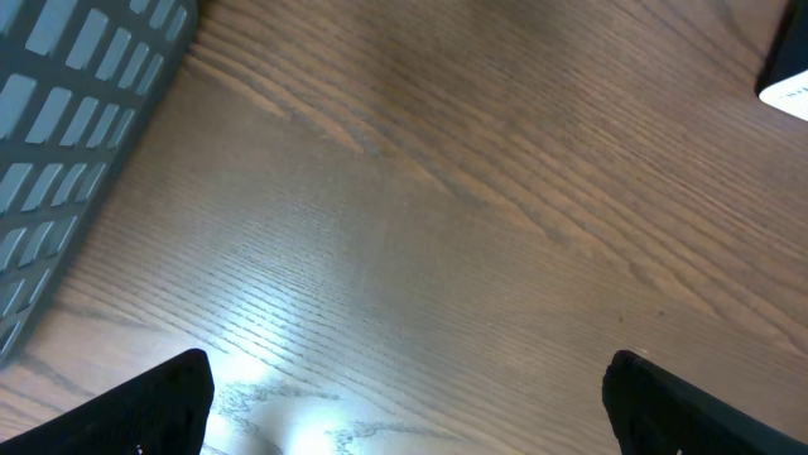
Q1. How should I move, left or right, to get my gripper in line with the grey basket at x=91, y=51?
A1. left

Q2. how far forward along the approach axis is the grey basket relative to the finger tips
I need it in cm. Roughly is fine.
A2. 13

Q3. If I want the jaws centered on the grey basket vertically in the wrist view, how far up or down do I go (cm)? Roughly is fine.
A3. 6 up

